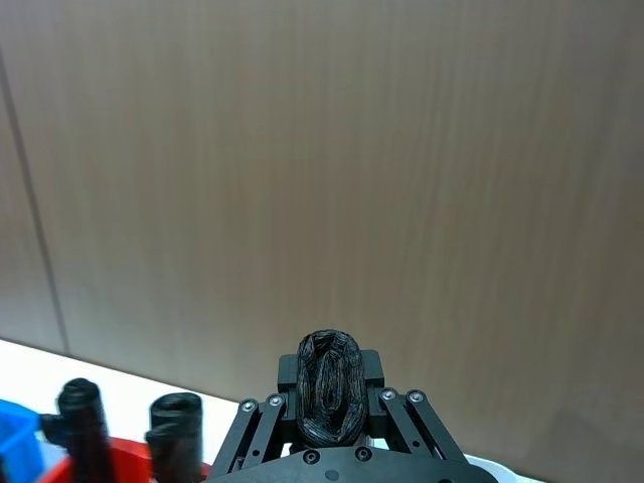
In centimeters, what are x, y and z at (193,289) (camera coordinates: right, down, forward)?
(-16.7, 6.2, 52.4)

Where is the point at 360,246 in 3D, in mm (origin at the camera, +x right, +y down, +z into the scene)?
(44, 4, 430)

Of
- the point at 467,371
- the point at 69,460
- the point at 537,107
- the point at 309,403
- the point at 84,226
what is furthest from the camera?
the point at 84,226

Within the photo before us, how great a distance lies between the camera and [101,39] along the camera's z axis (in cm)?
44.4

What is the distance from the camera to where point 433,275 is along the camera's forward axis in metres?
0.415

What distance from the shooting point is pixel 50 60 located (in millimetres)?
471

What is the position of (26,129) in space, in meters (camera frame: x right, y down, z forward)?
(-0.387, -0.149, 0.517)

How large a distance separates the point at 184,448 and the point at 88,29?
1.493ft

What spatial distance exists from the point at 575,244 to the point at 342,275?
22.9 cm

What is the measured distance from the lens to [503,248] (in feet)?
1.253

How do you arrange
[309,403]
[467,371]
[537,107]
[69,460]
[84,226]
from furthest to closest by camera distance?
[84,226] > [467,371] > [69,460] > [537,107] > [309,403]

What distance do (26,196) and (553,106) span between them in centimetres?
65.5

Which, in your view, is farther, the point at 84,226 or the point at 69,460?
the point at 84,226

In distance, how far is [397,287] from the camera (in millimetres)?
432

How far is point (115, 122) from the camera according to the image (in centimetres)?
47.5

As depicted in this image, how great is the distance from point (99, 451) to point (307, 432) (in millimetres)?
348

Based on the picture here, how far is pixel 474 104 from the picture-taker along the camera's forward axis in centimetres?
34.8

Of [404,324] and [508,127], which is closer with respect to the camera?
[508,127]

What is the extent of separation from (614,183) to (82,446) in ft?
1.730

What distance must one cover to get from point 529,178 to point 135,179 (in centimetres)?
44.3

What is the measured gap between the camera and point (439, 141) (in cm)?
36.8

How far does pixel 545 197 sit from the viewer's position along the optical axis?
1.163ft

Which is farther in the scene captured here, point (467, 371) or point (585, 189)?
point (467, 371)
